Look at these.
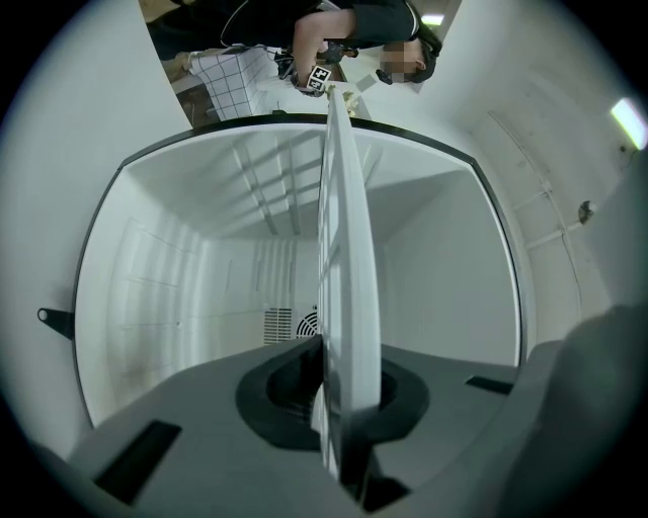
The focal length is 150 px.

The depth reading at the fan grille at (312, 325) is 247 millimetres.
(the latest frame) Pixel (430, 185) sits 149 millimetres from the camera.
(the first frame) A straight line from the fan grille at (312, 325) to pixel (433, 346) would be 185 millimetres long.
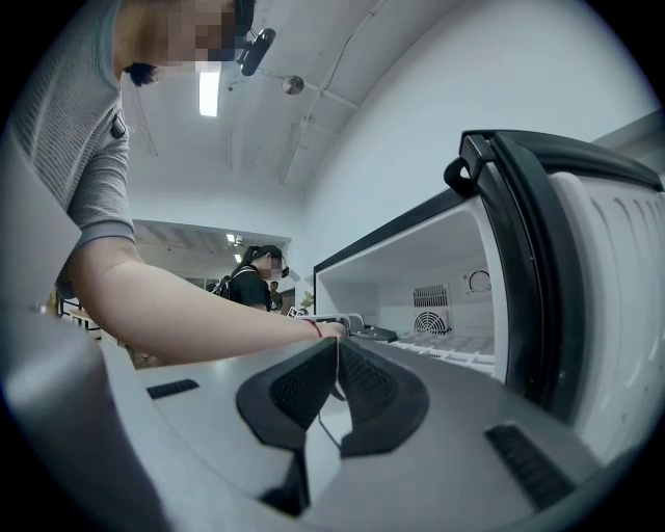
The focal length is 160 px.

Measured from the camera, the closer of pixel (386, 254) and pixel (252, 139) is pixel (386, 254).
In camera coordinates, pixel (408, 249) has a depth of 224 millimetres.
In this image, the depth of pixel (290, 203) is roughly 2422 millimetres.
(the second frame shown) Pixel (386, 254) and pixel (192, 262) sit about 5105 millimetres from each other.
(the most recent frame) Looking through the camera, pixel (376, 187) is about 1016 millimetres away.
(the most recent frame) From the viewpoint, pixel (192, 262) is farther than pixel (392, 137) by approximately 2572 millimetres.
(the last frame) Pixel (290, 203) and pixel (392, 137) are 1924 millimetres apart.
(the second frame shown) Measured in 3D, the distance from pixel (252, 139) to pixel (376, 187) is 1962 millimetres.
